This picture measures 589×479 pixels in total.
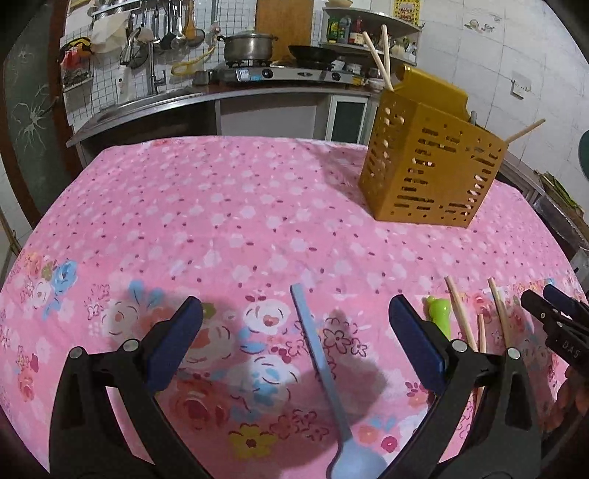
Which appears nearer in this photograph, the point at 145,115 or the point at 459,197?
the point at 459,197

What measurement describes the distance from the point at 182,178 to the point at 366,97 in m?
1.274

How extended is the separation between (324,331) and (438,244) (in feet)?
0.531

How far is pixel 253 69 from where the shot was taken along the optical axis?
0.775m

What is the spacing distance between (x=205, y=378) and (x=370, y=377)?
0.100m

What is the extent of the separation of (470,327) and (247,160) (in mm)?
319

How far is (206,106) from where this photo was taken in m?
0.775

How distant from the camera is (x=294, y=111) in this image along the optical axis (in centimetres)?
102.5

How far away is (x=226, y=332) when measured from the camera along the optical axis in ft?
0.430

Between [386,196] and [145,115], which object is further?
[145,115]

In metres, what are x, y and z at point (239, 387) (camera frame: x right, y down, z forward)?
(-0.032, 0.088, 0.107)

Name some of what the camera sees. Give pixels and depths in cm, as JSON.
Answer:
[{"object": "spoon", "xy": [324, 372], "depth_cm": 11.9}, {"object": "yellow utensil holder", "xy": [427, 166], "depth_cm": 18.4}]

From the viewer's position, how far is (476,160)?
175 mm

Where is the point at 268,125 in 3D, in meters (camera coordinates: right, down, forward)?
(-0.121, -0.524, 1.000)

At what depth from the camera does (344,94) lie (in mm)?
1036

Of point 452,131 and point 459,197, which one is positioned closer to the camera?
point 452,131

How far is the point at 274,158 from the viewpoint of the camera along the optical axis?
301 millimetres

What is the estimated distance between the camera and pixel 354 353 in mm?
129
